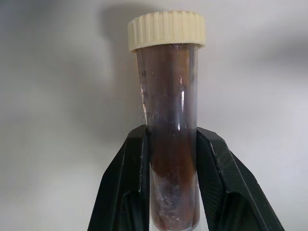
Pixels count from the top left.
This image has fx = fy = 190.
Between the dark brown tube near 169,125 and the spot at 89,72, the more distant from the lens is the spot at 89,72.
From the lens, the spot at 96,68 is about 10.8 centimetres away.
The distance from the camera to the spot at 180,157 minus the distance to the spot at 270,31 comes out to -2.0 centimetres.
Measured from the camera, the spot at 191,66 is 7.7 centimetres away.
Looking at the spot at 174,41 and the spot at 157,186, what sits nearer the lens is the spot at 174,41.
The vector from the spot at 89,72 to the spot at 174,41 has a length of 5.9 centimetres.
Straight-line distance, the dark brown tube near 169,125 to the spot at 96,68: 5.7 centimetres.
